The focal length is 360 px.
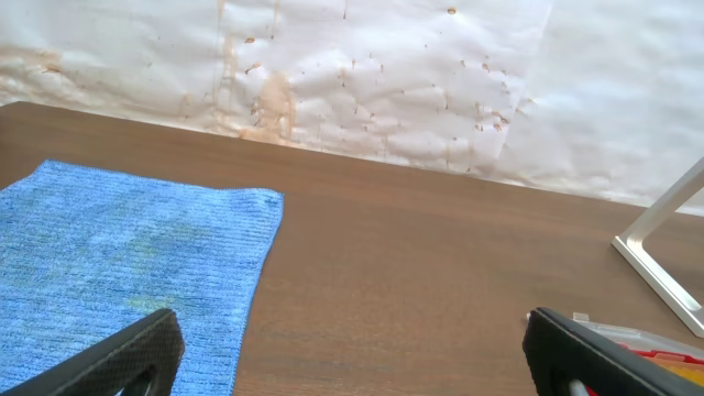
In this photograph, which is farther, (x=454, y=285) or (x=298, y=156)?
(x=298, y=156)

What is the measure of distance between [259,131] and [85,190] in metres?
0.273

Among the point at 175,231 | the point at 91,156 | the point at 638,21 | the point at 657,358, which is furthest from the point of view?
the point at 638,21

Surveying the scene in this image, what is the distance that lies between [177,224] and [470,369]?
1.028ft

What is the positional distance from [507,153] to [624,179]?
0.734ft

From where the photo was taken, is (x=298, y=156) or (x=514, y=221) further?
(x=298, y=156)

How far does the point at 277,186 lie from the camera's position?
48.7 cm

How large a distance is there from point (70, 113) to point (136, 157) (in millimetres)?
198

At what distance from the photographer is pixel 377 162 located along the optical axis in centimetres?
60.9

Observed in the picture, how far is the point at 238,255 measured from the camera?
35.1cm

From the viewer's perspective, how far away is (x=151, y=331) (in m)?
0.086

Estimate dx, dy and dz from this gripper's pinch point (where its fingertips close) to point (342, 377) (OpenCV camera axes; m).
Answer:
(-0.002, 0.097, 0.167)

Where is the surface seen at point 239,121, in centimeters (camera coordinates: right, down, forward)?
(-17.6, -13.0, 59.5)

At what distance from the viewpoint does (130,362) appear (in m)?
0.079

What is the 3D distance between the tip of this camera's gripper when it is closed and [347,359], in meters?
0.202

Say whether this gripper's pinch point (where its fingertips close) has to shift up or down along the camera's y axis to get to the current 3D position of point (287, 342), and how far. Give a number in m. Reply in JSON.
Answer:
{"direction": "down", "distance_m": 0.077}

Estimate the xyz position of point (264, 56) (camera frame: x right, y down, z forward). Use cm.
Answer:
(-12.4, -22.1, 54.9)

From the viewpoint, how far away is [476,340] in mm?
317

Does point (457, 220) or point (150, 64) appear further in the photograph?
point (150, 64)

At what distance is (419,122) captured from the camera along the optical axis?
23.12 inches

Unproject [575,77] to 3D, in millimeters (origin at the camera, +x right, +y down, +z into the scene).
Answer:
(361, -190, 551)

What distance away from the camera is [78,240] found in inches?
13.12

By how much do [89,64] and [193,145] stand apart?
219mm

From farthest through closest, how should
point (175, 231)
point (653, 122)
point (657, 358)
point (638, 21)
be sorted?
point (653, 122) > point (638, 21) > point (175, 231) > point (657, 358)

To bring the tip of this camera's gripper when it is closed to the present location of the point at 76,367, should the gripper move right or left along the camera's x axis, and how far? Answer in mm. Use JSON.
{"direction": "left", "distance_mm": 52}

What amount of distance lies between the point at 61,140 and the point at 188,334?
40.6 centimetres

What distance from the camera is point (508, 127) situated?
1.923ft
